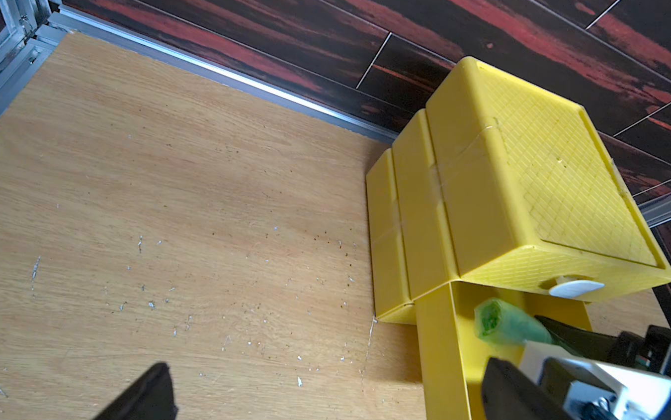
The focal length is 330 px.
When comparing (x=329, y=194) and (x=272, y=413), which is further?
(x=329, y=194)

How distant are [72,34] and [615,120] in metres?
0.827

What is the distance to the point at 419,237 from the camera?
1.142 feet

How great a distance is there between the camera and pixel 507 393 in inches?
3.45

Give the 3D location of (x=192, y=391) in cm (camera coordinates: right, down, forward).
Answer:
(-13.2, 15.5, 31.2)

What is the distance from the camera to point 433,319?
1.064 feet

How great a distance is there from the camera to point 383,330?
0.420m

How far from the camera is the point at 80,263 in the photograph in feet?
1.038

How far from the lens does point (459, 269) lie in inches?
11.56

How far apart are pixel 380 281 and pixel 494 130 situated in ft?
0.673

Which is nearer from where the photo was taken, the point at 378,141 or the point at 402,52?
the point at 402,52

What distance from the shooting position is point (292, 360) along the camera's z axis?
361 millimetres

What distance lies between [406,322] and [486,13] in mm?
371

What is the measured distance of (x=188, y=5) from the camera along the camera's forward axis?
0.411m

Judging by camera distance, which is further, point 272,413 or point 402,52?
point 402,52

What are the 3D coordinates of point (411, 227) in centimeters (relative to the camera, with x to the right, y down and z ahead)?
(8.1, 1.7, 36.6)

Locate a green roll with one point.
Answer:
(507, 325)

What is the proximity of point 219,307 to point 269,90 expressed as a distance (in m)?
0.320
